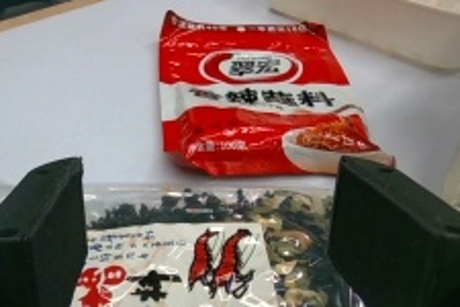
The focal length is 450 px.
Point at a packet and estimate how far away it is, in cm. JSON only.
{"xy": [262, 113], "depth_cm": 30.5}
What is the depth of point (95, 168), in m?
0.29
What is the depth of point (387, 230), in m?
0.09
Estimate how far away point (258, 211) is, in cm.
23.3
